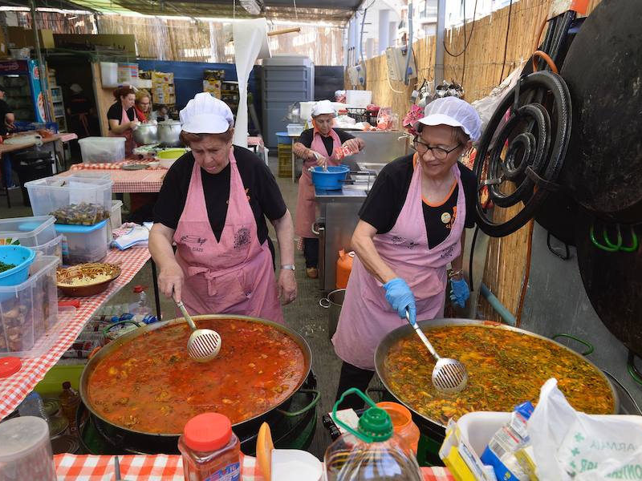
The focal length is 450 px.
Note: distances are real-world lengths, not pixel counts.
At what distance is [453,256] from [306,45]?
18.2 metres

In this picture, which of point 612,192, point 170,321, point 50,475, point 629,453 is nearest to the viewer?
point 629,453

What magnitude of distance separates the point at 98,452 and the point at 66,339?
0.69 m

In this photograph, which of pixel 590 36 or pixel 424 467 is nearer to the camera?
pixel 424 467

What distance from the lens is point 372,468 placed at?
3.32 ft

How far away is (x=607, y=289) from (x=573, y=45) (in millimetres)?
1211

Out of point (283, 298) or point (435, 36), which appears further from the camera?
point (435, 36)

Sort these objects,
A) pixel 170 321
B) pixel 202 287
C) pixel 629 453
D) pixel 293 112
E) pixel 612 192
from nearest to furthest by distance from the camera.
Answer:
pixel 629 453
pixel 612 192
pixel 170 321
pixel 202 287
pixel 293 112

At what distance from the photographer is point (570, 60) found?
222cm

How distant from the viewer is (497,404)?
1.81m

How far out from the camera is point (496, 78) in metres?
4.09

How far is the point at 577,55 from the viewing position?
2160 mm

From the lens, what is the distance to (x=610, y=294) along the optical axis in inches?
79.8

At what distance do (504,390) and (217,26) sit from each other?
1925 centimetres

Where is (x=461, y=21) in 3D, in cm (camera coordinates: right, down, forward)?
(174, -273, 556)

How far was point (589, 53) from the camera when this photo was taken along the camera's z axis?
6.75 ft

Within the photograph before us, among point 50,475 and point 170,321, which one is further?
point 170,321

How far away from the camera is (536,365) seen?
2062 millimetres

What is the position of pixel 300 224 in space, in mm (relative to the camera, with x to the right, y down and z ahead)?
(-273, -219, 5927)

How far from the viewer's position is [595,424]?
2.85 feet

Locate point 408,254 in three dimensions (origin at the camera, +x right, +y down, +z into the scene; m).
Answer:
(0.50, 0.08, 2.56)

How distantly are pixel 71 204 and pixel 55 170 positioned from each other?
28.4ft

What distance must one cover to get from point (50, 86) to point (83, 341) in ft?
42.3
